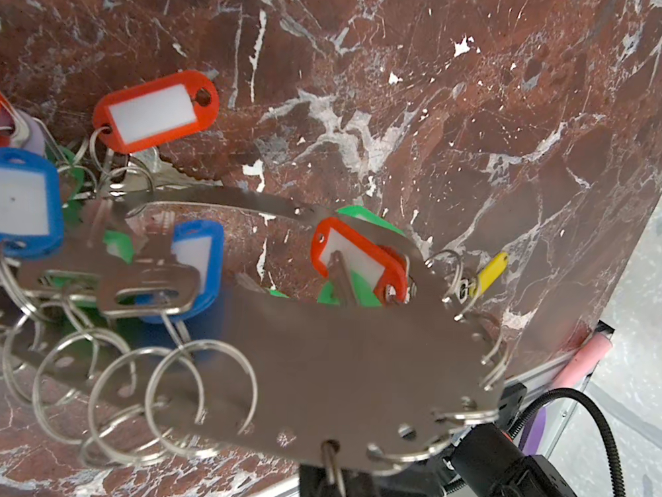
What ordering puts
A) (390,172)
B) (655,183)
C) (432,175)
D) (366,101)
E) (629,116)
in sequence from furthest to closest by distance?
(655,183) → (629,116) → (432,175) → (390,172) → (366,101)

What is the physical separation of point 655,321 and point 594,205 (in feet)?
0.915

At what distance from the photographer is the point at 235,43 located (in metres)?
0.190

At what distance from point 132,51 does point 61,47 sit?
0.023 m

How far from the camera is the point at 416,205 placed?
0.295 m

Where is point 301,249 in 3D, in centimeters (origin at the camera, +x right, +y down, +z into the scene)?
(-1.7, 0.0, 25.9)

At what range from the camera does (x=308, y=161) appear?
0.235m

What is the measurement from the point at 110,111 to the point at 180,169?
40 millimetres

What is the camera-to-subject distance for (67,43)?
0.161 m

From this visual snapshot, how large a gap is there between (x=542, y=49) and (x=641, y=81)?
0.512 feet

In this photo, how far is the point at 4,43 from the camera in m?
0.152

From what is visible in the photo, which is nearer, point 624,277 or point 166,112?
point 166,112

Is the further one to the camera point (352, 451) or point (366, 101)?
point (366, 101)

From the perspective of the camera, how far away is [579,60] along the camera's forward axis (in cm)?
32.0

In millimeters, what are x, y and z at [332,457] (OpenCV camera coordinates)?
(1, 45, 103)

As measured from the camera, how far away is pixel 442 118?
272 mm

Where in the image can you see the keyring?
[334,361]

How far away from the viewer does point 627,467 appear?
0.649 meters
